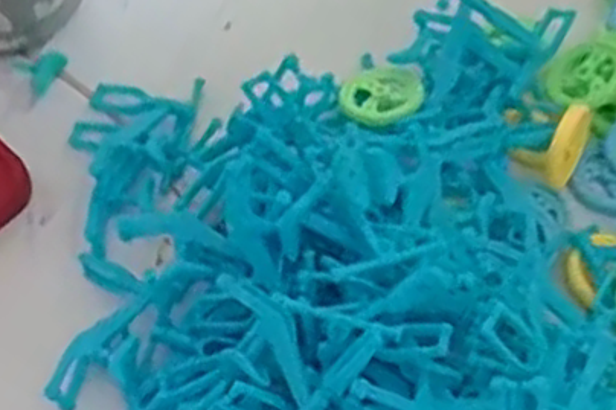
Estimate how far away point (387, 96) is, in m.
0.352
